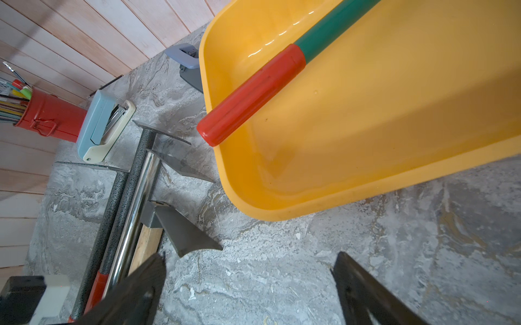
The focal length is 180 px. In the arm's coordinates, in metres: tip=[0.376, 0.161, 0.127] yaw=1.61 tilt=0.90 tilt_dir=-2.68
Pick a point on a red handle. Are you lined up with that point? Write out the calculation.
Red handle: at (264, 84)
Where the gripper would land if it went straight down: (301, 246)
Gap right in the image ~ 0.000 m
Gap up in the image ~ 0.127 m
Image right, in the arm's axes = (cos(yaw), sin(yaw)) = (cos(1.61), sin(1.61)) = (-0.039, 0.999)
Image up, in the arm's axes = (-sin(yaw), cos(yaw)) = (-0.999, -0.039)
Move = gap right * image right + gap up * image up = 0.000 * (-0.039, 0.999) + 0.127 * (-0.999, -0.039) = (-0.127, -0.005) m
New position = tip + move = (0.376, 0.161) + (-0.127, -0.005) = (0.249, 0.156) m
Distance to move = sqrt((-0.127)**2 + (-0.005)**2) = 0.127 m
Lined up (within 0.02 m)? 0.127 >= 0.02, so no
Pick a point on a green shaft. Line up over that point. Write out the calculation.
Green shaft: at (340, 18)
Where the gripper would land if it went straight down: (301, 246)
Gap right in the image ~ 0.067 m
Gap up in the image ~ 0.185 m
Image right, in the arm's axes = (cos(yaw), sin(yaw)) = (cos(1.61), sin(1.61)) = (-0.039, 0.999)
Image up, in the arm's axes = (-sin(yaw), cos(yaw)) = (-0.999, -0.039)
Move = gap right * image right + gap up * image up = 0.067 * (-0.039, 0.999) + 0.185 * (-0.999, -0.039) = (-0.187, 0.060) m
New position = tip + move = (0.376, 0.161) + (-0.187, 0.060) = (0.189, 0.221) m
Distance to move = sqrt((-0.187)**2 + 0.060**2) = 0.196 m
Lined up before the move (within 0.02 m)? 0.196 >= 0.02, so no
